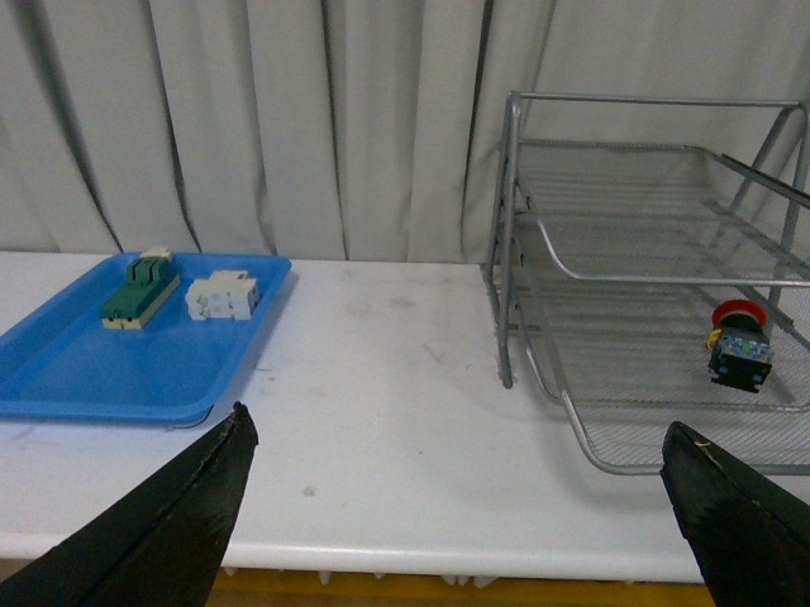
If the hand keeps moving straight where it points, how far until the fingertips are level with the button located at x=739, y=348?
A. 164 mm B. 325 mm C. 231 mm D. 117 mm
C.
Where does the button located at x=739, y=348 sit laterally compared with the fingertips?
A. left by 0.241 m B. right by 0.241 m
B.
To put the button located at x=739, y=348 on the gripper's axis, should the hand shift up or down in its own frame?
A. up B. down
B.
